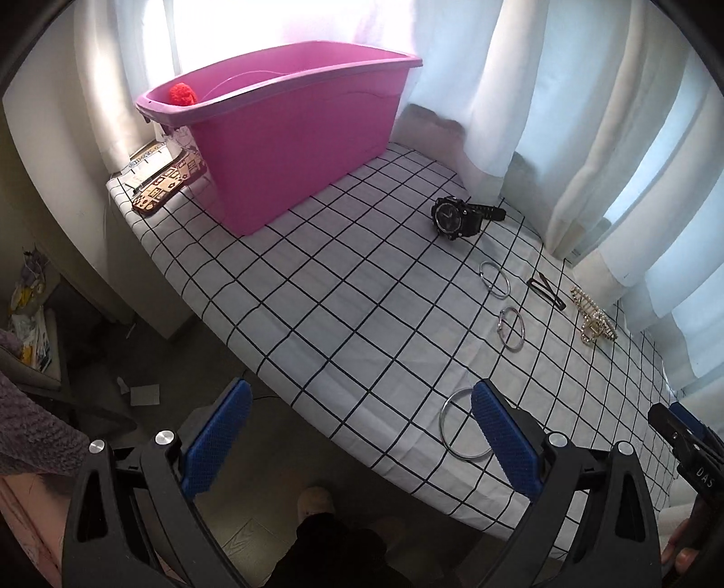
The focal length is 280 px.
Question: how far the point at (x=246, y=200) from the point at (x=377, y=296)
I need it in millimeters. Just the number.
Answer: 179

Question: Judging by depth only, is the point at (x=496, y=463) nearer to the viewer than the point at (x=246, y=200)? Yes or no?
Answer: yes

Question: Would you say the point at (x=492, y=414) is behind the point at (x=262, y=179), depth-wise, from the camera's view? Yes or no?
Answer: no

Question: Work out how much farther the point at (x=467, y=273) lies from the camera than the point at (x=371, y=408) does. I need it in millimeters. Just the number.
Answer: 85

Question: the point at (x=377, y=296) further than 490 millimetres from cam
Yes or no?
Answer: no

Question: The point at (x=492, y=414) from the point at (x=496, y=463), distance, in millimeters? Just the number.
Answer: 191

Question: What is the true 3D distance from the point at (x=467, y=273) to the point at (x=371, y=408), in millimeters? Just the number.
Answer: 196

